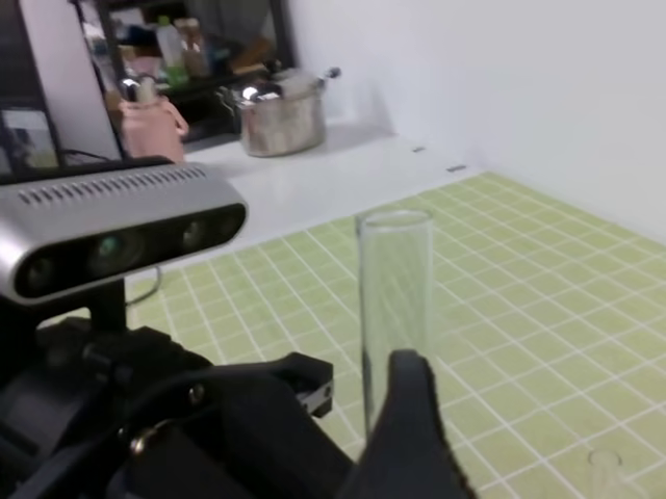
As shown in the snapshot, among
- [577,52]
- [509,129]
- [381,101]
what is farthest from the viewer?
[381,101]

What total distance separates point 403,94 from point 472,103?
249 millimetres

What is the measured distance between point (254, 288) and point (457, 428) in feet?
1.207

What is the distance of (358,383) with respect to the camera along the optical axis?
628 mm

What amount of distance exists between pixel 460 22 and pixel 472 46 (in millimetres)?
47

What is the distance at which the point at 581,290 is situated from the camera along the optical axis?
0.717 metres

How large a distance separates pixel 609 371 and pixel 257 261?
0.491m

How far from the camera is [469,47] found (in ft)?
3.368

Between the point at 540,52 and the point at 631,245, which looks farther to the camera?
the point at 540,52

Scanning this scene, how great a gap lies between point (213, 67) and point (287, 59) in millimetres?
255

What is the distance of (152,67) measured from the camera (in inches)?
77.58

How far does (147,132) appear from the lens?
1.258 metres

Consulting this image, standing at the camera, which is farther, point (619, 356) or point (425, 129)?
point (425, 129)

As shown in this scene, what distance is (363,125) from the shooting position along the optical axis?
4.867 feet

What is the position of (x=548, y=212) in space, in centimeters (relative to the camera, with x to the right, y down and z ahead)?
(32.3, -7.6, 90.3)

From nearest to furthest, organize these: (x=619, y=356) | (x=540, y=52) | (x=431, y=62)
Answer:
(x=619, y=356) → (x=540, y=52) → (x=431, y=62)

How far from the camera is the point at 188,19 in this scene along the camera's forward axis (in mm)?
1961

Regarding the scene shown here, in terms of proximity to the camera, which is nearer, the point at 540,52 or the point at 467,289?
the point at 467,289

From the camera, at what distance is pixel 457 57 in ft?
3.504

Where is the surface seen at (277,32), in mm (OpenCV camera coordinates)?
(-127, -671, 1826)

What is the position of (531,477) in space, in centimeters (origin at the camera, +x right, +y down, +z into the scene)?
(16.2, 16.4, 49.5)

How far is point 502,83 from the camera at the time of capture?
0.975 metres

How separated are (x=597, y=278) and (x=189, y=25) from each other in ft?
5.171
